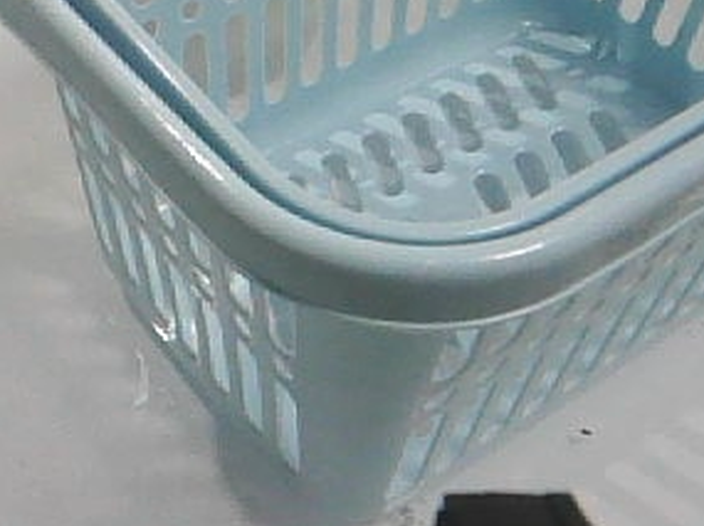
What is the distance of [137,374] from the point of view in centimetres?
45.3

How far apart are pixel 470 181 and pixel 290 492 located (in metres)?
0.162

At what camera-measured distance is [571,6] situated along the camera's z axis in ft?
1.879

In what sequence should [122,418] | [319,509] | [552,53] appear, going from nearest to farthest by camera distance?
1. [319,509]
2. [122,418]
3. [552,53]

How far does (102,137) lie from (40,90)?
7.49 inches

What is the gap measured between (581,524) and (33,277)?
1.304ft

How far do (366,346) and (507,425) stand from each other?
5.14 inches

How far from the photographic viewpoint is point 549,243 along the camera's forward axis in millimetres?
266

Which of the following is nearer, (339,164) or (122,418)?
(122,418)

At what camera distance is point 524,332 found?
351 mm

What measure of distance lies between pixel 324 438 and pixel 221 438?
8.6 cm

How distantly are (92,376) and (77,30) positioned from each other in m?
0.187

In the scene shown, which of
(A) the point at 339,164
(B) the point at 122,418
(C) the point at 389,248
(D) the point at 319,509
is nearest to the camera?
(C) the point at 389,248

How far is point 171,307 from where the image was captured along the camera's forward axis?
41.7cm

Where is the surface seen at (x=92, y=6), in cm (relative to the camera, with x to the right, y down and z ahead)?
(-6.5, -6.5, 30.0)

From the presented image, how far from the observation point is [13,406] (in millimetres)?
439

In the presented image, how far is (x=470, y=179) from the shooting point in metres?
0.517

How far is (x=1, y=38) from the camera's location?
568mm

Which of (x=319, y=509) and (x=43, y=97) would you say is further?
(x=43, y=97)

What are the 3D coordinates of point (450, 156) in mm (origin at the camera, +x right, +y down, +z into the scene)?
(41, -45, 525)

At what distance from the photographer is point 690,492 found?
0.440 m

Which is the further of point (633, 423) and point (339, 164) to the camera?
point (339, 164)

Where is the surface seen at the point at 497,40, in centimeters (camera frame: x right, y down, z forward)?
(6.6, -10.2, 57.3)
